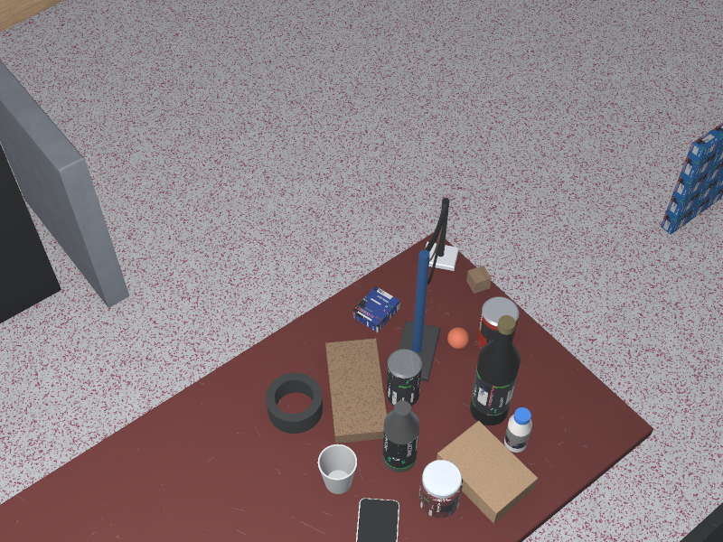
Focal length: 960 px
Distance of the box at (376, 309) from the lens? 2.01 metres
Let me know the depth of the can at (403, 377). 1.81 metres
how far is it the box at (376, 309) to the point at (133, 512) 0.63 metres
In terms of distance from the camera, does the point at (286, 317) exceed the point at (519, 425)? yes
